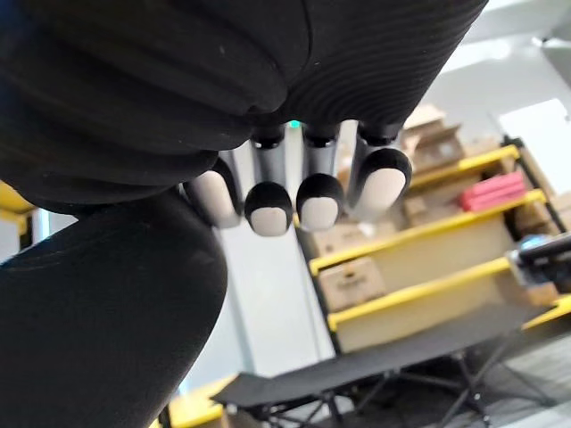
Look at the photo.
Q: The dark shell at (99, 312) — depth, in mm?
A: Around 67mm
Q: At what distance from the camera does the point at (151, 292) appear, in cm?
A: Around 7.5cm
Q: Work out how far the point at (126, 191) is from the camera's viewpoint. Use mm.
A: Around 64mm
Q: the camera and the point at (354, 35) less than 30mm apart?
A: No
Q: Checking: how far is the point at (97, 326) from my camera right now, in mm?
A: Around 66mm
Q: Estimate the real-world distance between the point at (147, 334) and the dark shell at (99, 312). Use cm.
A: Around 1.4cm
